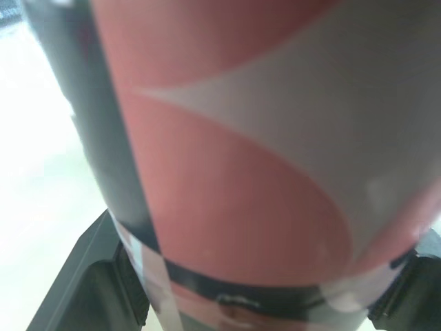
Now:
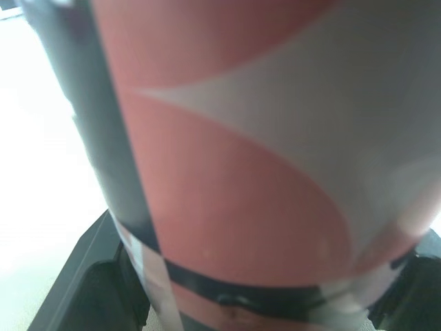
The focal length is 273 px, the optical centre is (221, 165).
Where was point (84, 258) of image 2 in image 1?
on the gripper
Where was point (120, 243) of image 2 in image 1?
on the gripper
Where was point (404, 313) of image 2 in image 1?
on the gripper
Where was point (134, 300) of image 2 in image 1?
on the gripper
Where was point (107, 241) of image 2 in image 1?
on the gripper
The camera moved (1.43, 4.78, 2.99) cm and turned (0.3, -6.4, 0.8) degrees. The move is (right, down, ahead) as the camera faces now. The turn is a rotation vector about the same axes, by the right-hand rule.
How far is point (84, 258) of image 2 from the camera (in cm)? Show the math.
Same point in image 1: it moves with the camera, so can't triangulate
Estimated depth ≈ 6.0 cm
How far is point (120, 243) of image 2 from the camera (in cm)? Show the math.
Same point in image 1: it moves with the camera, so can't triangulate
Estimated depth ≈ 6.3 cm
